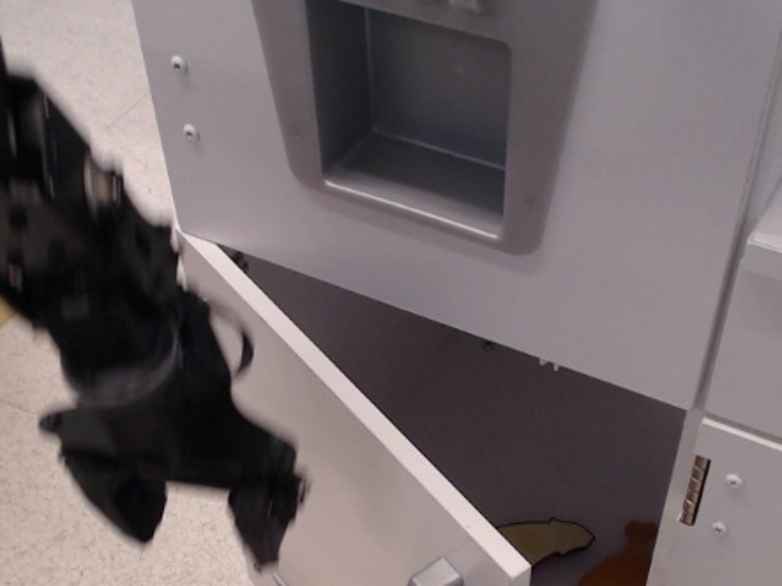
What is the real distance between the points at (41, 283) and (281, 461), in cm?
10.0
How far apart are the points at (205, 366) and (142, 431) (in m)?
0.034
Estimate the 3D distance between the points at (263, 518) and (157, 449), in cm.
4.6
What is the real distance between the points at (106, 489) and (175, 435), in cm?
5.5
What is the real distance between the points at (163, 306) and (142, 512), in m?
0.127
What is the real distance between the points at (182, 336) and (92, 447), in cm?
7.1
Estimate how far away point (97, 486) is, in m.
0.411
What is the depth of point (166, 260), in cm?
35.0
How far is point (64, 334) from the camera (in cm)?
33.6
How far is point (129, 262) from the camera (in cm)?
31.4
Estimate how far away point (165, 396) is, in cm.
36.3
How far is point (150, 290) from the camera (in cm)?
33.0
